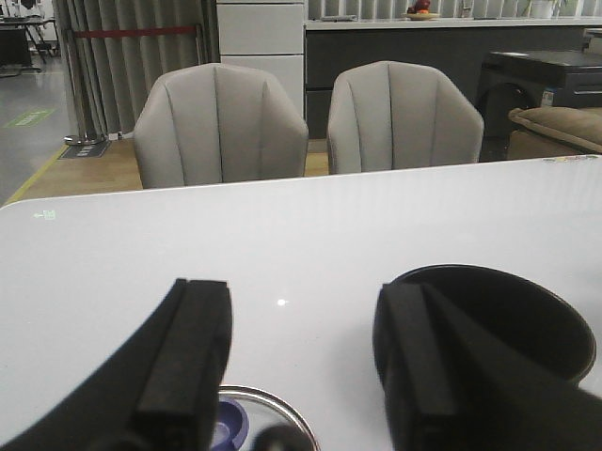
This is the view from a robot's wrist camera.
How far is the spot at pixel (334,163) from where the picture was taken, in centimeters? 131.3 cm
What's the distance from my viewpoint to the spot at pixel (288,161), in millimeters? 1318 mm
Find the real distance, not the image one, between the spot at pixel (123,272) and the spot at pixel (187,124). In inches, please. 29.6 in
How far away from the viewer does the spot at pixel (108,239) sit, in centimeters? 71.2 cm
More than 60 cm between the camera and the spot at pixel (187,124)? yes
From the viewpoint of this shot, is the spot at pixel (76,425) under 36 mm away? no
